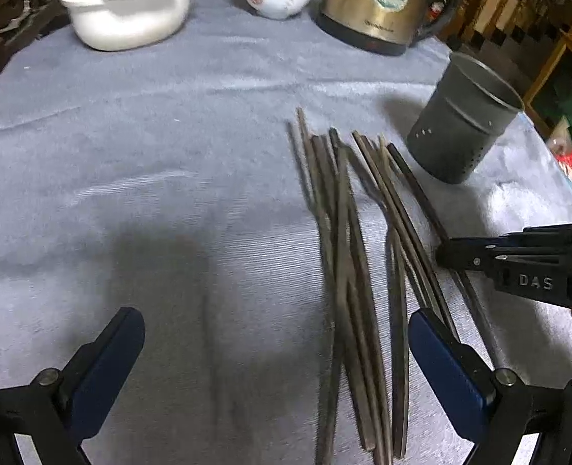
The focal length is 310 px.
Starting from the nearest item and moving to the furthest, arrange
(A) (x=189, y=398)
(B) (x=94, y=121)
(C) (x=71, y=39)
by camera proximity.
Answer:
(A) (x=189, y=398)
(B) (x=94, y=121)
(C) (x=71, y=39)

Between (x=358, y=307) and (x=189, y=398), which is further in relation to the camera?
(x=358, y=307)

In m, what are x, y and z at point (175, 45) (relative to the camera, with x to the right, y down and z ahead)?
(-0.131, -0.223, 0.308)

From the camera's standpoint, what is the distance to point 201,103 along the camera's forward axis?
25.5 centimetres

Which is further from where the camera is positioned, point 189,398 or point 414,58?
point 414,58

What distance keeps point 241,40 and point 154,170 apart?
237 mm

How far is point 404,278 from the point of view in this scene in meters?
0.197

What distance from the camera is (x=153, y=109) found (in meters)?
0.241

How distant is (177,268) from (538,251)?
0.682 ft

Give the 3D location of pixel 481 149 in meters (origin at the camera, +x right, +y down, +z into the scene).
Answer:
(0.170, -0.069, 0.225)

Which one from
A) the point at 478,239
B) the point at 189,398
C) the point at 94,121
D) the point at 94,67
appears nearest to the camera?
the point at 189,398

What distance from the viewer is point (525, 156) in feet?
1.119

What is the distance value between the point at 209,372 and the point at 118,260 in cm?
8.5

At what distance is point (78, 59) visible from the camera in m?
0.271

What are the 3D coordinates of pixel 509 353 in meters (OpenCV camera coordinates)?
(0.175, 0.096, 0.184)

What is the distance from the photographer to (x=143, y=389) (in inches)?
5.32

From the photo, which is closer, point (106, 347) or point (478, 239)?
point (106, 347)

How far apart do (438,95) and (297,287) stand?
0.639ft

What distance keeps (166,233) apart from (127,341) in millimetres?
103

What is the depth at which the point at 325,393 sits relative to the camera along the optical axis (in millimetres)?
154

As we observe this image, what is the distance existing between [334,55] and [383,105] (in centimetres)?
11.1

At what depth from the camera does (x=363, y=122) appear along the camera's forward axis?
28.3 cm

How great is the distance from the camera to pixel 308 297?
18.1 cm
